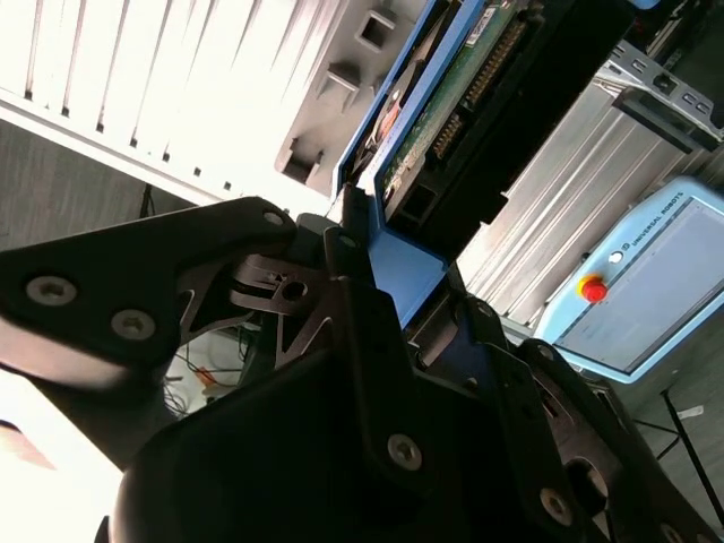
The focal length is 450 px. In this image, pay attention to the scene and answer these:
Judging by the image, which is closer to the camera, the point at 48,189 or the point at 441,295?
the point at 441,295

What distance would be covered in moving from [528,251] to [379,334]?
578mm

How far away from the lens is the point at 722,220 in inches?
21.86

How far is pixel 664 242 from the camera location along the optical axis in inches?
22.29

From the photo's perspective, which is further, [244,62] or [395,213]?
[244,62]

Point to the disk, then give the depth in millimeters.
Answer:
[453, 94], 128 millimeters

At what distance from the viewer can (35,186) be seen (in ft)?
4.631

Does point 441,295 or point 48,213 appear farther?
point 48,213

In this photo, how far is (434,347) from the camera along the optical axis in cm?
12.9

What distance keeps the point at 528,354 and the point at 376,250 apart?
5.0 centimetres

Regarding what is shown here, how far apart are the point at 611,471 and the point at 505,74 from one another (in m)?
0.097

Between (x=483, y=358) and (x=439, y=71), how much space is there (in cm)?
9.7

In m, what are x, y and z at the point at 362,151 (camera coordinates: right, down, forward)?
(0.001, -0.060, 0.229)

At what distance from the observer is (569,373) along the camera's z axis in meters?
0.117

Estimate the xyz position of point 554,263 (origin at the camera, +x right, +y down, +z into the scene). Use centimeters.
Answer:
(27.2, -0.9, 62.6)

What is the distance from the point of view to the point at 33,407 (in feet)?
0.214

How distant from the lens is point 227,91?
505mm

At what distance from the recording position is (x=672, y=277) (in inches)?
23.59
